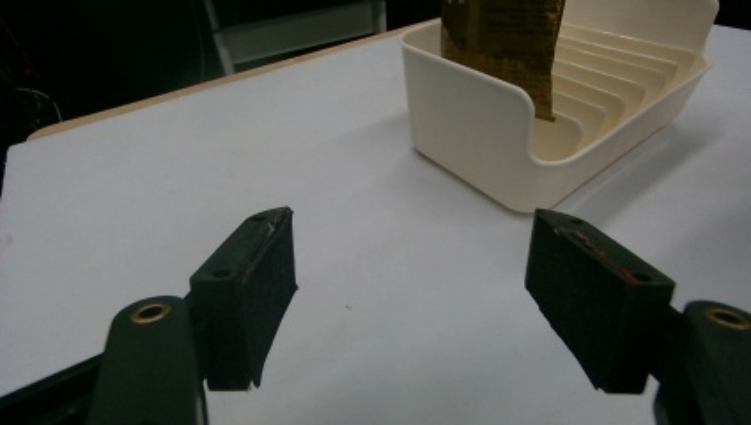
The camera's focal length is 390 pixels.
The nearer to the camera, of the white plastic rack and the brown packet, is the brown packet.
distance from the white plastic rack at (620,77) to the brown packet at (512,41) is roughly 12.5 cm
